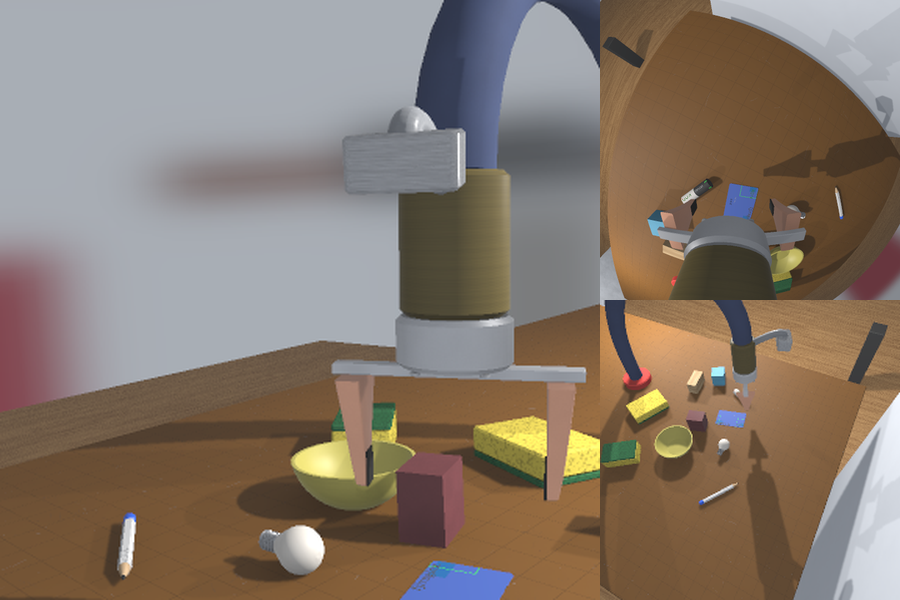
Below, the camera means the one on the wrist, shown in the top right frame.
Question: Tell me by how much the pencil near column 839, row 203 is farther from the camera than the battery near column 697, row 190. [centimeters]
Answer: I'd say 5.0 cm.

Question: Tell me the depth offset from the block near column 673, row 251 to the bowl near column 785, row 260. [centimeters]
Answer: by 6.3 cm

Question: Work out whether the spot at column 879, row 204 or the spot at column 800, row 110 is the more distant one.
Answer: The spot at column 879, row 204, it's more distant.

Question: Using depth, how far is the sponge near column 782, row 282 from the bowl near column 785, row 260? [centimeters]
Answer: I'd say 8.4 cm.

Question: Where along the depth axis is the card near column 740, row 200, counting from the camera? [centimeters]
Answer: The card near column 740, row 200 sits about 25.2 cm away.

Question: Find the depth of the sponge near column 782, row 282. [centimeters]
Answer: The camera is 26.2 cm from the sponge near column 782, row 282.

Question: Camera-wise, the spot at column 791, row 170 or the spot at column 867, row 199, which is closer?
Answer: It's the spot at column 791, row 170.

